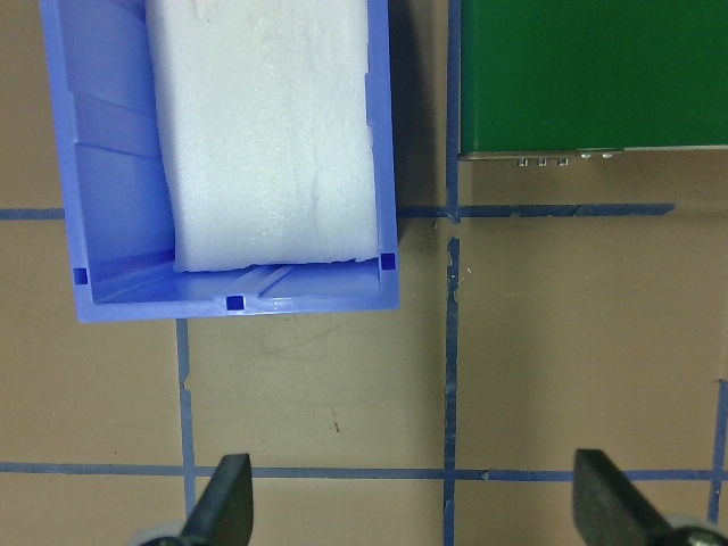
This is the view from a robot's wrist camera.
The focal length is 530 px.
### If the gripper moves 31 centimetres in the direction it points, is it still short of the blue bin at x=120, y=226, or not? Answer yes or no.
no

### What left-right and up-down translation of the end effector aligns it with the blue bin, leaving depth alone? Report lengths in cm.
left: 18.1 centimetres, up: 6.7 centimetres

